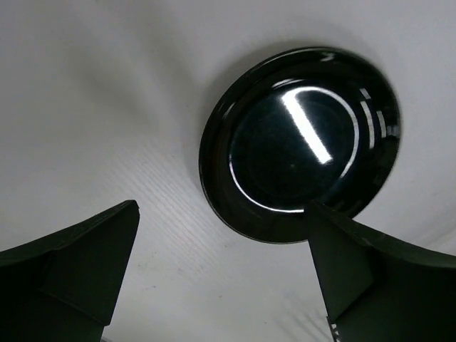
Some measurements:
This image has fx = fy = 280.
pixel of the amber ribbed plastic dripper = not in the image
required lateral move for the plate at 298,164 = right
